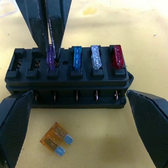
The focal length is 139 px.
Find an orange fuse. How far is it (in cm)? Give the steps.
Position in the image: (55, 139)
Endpoints: (50, 149), (65, 131)
Span in the image = sqrt((65 - 50)**2 + (149 - 131)**2) = 23 px
True span ~ 1.7 cm
Distance from the camera = focal length * true span / span in the image = 139 * 1.7 / 23 = 10.3 cm
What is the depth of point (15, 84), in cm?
10.0
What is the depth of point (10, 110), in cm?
6.5
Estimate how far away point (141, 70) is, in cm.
13.1
